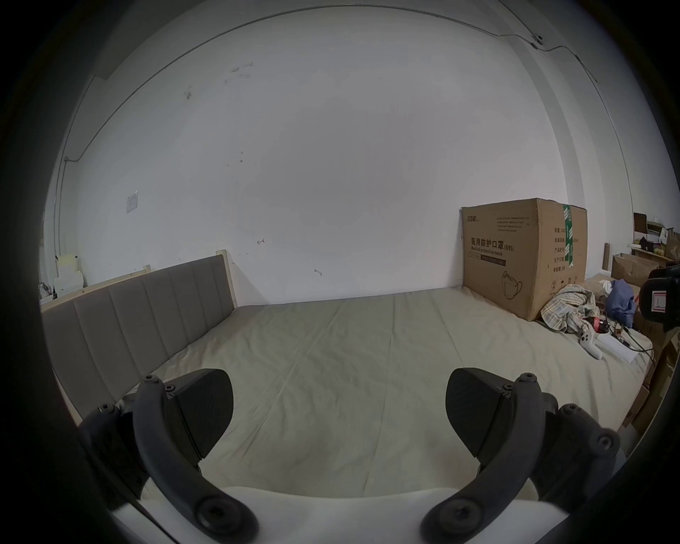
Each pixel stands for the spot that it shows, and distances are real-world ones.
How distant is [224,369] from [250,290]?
737 millimetres

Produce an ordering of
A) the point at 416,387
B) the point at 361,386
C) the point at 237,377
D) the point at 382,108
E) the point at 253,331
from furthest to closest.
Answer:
the point at 382,108
the point at 253,331
the point at 237,377
the point at 361,386
the point at 416,387

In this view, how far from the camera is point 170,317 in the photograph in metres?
0.64

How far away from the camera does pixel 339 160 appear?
1044 mm

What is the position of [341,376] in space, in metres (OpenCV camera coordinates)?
(0.001, 0.289, 0.511)

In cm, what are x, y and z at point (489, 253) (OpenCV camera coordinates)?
(77.3, -9.8, 85.8)

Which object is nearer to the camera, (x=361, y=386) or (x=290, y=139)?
(x=361, y=386)

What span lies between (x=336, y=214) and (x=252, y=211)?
52.0 centimetres

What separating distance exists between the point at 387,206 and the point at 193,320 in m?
1.19

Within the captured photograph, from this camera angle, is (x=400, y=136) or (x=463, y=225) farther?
(x=463, y=225)

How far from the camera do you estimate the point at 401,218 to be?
43.50 inches

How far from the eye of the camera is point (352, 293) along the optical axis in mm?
1202

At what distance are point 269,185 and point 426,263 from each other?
41.78 inches

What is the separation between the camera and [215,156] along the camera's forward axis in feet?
3.41

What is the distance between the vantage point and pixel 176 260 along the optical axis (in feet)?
3.91

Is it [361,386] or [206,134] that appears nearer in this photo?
[361,386]

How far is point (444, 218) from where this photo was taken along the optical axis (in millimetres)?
1093

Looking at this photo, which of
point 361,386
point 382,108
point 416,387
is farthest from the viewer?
point 382,108

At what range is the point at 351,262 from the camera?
3.826 feet

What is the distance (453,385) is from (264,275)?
124.3 centimetres

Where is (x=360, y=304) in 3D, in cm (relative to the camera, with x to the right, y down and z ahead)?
(10.4, 16.8, 105.7)

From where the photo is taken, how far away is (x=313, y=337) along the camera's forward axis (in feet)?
2.45

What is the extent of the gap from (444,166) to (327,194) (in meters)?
0.75
